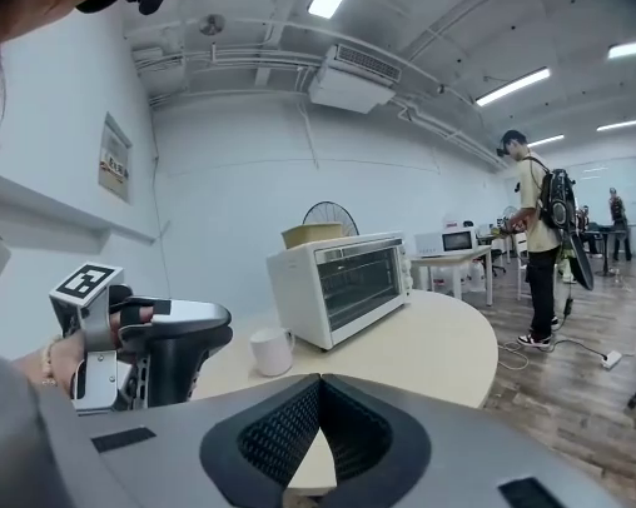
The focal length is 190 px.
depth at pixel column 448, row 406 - 0.054 m
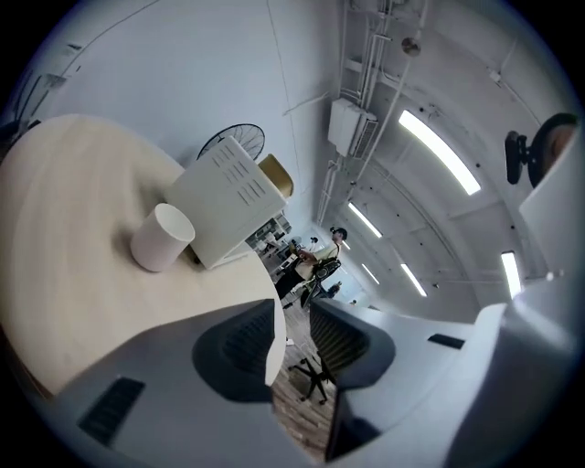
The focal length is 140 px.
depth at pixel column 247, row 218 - 0.300 m
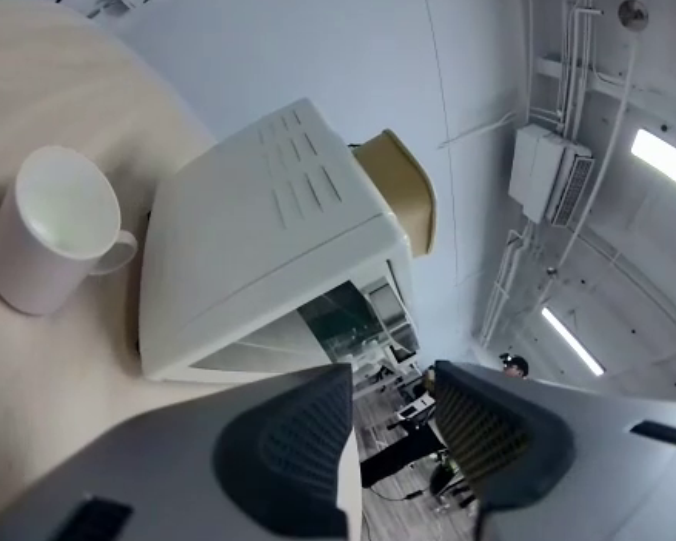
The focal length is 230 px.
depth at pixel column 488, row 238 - 2.941 m
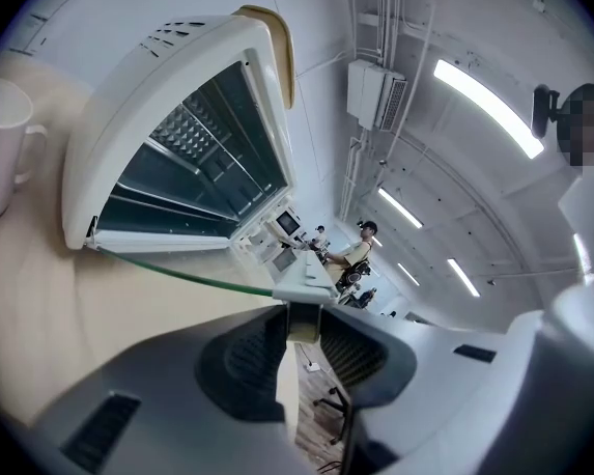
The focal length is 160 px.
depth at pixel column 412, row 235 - 4.220 m
